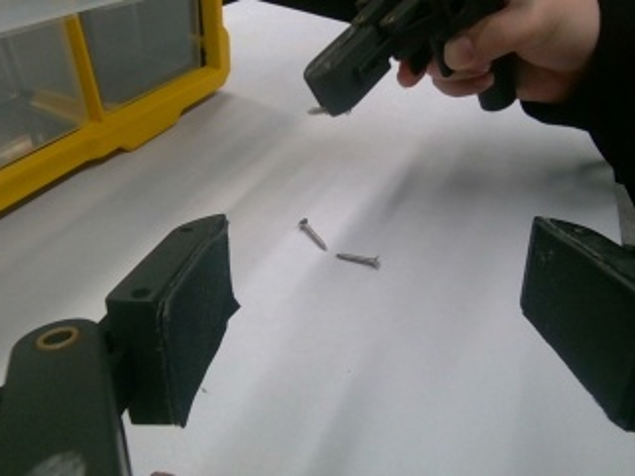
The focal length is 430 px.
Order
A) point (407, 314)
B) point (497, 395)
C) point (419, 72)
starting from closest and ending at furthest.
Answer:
point (497, 395) → point (407, 314) → point (419, 72)

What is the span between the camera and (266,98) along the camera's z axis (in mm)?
394

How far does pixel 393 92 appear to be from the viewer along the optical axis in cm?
42.2

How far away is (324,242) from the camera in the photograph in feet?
0.852

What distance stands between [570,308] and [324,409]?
124 millimetres

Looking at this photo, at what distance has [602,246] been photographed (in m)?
0.084

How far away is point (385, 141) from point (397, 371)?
0.209 metres

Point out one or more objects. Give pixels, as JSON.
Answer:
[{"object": "screw", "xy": [316, 112]}]

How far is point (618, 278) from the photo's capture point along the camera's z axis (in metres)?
0.075

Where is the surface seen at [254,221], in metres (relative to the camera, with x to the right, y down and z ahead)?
(-0.039, -0.010, 0.270)

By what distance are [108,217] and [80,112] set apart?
0.076 m

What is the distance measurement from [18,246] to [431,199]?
0.828 ft

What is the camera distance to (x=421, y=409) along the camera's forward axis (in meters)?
0.187

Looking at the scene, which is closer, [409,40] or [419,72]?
[409,40]

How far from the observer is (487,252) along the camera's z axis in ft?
0.867

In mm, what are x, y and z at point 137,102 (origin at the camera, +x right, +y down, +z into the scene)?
(-129, -98, 315)

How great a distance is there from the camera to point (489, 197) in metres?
0.308

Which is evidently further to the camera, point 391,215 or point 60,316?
point 391,215
